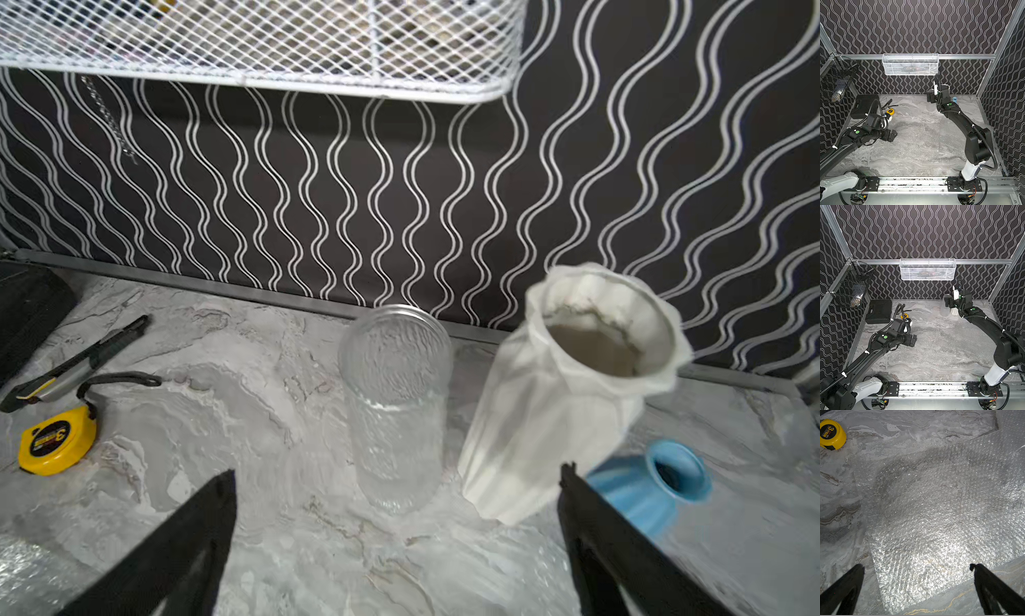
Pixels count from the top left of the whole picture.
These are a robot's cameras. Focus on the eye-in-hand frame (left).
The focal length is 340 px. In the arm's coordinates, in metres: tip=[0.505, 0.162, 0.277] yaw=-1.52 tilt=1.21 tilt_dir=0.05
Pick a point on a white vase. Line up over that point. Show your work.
White vase: at (564, 406)
Spot straight below the gripper: (400, 598)
Offset right in the picture ≈ 0.078 m
Offset up in the picture ≈ 0.052 m
Picture right, in the arm's axes = (cos(yaw), sin(yaw)) = (cos(-1.52), sin(-1.52)) = (0.051, -0.999)
Picture up, in the arm's axes = (-sin(yaw), cos(yaw)) = (0.999, 0.051)
Move = offset right × picture right + offset up × picture up = 0.078 × (0.051, -0.999) + 0.052 × (0.999, 0.051) = (0.056, -0.075) m
Target = tip + move = (0.505, 0.162) + (0.056, -0.075) = (0.561, 0.087) m
Length of the move = √(0.056² + (-0.075)²) = 0.094 m
Lined up before moving (within 0.02 m)? 0.094 ≥ 0.02, so no
